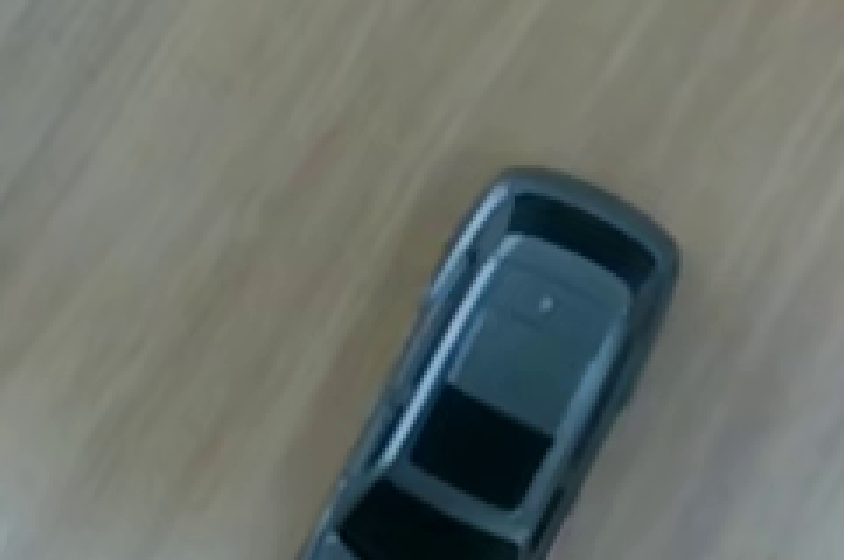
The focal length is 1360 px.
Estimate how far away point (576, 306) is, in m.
0.152
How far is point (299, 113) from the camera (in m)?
0.168
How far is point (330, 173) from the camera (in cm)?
16.9
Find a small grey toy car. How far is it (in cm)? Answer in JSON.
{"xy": [481, 442], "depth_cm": 15.2}
